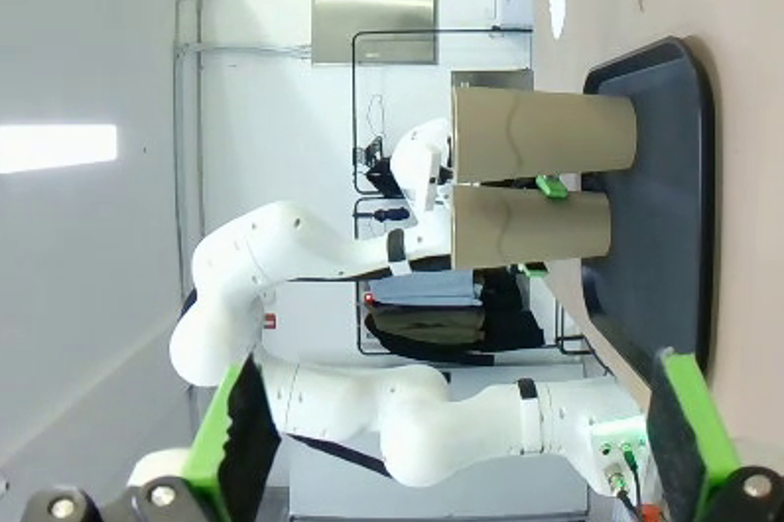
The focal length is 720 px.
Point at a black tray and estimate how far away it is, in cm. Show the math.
Location: (649, 292)
Endpoints: (648, 48), (648, 377)
Size in the image = 377 - 48 = 329 px
True size ≈ 26.0 cm
Depth = focal length * true size / size in the image = 720 * 26.0 / 329 = 56.9 cm
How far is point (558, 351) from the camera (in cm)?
422.9
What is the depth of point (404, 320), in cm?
398.0
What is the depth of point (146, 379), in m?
3.51
